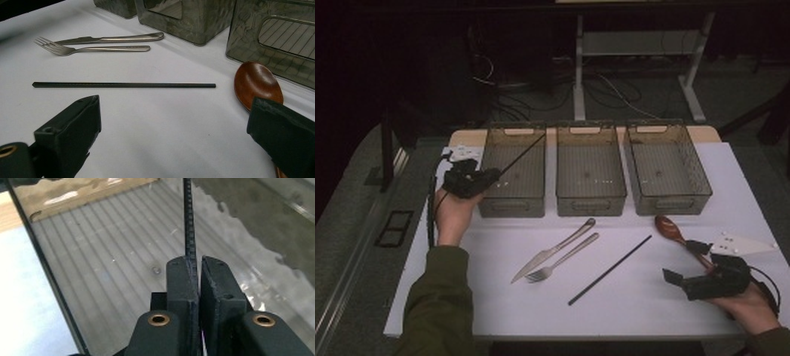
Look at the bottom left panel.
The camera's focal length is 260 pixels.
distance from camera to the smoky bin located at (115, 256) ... 237 mm
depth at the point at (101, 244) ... 246 mm
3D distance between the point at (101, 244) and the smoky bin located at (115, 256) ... 21 mm
